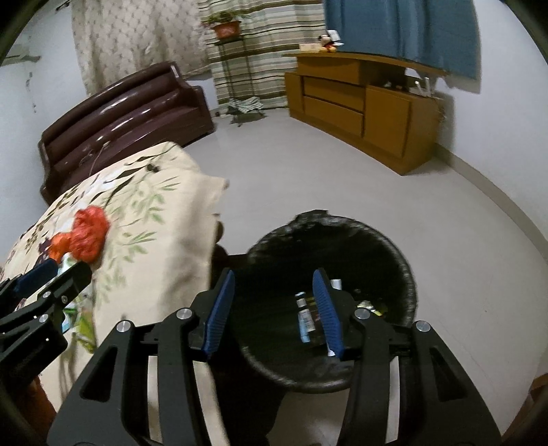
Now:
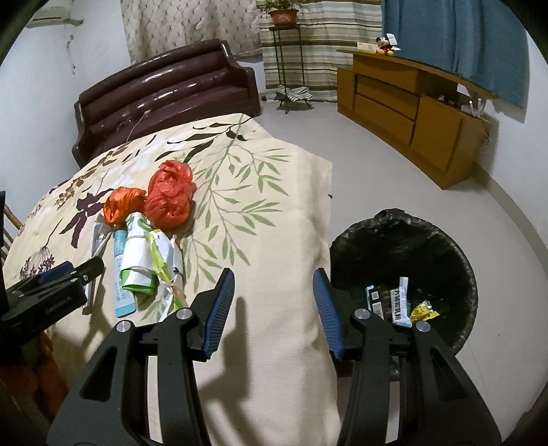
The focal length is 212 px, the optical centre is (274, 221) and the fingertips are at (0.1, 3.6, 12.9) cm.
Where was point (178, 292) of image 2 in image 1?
[85, 311]
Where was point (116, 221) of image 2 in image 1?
[58, 261]
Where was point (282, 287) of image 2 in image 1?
[142, 307]
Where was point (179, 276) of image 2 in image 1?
[88, 299]
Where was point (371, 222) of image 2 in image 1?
[284, 229]
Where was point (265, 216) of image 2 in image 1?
[143, 246]
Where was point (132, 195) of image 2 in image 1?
[65, 238]
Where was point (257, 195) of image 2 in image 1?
[142, 227]
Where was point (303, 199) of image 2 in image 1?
[177, 225]
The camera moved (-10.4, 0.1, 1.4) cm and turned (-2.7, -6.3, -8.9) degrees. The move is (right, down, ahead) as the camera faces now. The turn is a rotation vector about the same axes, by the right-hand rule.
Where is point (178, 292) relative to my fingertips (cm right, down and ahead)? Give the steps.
Match in image 1: (85, 311)
Lens distortion: too large to triangulate
Depth ≈ 13.3 cm
Right of the camera ≈ -6.8 cm
Down from the camera ≈ 5.0 cm
Offset = (right, down, depth) - fingertips = (-6.8, 5.0, 13.3) - (0.1, 3.6, 12.9) = (-6.9, 1.4, 0.4) cm
Would the fingertips close on that exact spot? no
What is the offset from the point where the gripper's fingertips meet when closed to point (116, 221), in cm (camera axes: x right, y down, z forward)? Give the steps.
Match in image 1: (58, 261)
Lens distortion: too large to triangulate
Depth ≈ 18.3 cm
Right of the camera ≈ -17.0 cm
Down from the camera ≈ 0.0 cm
Offset = (right, down, depth) - fingertips = (-17.0, 0.0, 18.3) - (0.1, 3.6, 12.9) = (-17.1, -3.6, 5.4) cm
Would the fingertips close on that exact spot? no
